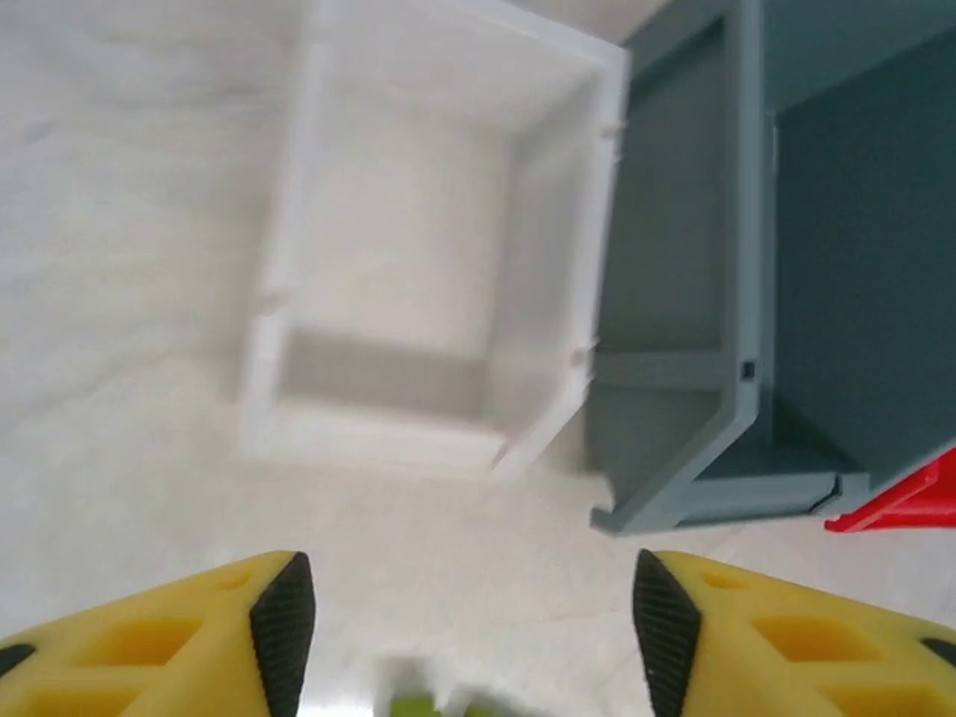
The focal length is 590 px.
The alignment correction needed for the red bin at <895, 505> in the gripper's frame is 226 mm right and 132 mm down.
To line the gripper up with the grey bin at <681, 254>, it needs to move 86 mm right.
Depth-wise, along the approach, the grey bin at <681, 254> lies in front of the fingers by 163 mm.
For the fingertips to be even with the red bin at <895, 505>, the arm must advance 175 mm.
